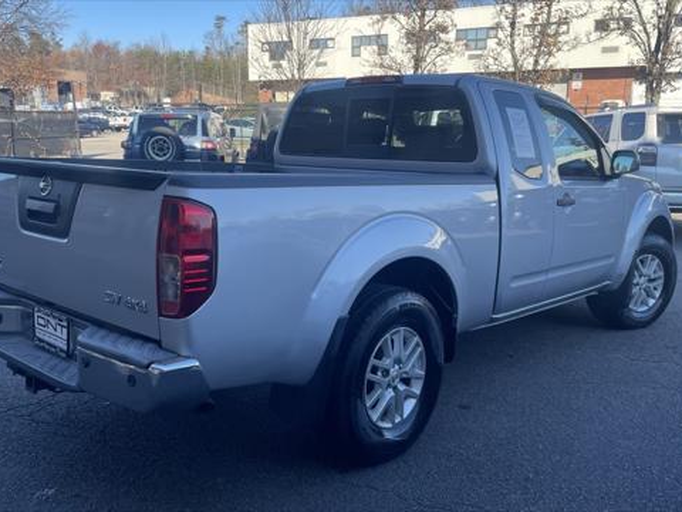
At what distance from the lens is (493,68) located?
2654 centimetres

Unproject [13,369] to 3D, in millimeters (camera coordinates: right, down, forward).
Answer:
(-1604, 553, 3372)

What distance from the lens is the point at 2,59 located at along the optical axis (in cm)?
3003

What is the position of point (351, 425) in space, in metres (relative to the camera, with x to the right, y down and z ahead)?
(0.05, 0.79, 3.28)

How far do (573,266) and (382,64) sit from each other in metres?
20.9

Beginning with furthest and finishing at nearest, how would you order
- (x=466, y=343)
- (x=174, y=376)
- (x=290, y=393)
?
1. (x=466, y=343)
2. (x=290, y=393)
3. (x=174, y=376)

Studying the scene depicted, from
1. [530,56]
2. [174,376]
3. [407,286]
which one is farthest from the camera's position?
[530,56]

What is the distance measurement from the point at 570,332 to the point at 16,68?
30.9 metres

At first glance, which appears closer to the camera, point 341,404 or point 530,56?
point 341,404

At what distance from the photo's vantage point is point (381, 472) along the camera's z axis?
3469 millimetres

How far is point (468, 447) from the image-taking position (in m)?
3.76

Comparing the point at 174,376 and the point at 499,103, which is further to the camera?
the point at 499,103

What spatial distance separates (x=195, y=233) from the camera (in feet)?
8.42

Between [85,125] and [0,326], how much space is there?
49.4 metres

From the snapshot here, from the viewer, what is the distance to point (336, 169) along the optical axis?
4811 millimetres

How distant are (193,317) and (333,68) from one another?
5507cm

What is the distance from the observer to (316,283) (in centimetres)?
300

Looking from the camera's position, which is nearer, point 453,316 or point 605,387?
point 453,316

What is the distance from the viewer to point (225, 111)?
31.5 meters

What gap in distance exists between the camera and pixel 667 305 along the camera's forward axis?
623 centimetres

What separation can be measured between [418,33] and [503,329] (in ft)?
56.7

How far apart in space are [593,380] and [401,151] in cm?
202

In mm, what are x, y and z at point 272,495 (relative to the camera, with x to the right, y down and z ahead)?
(-318, 1103, 3219)
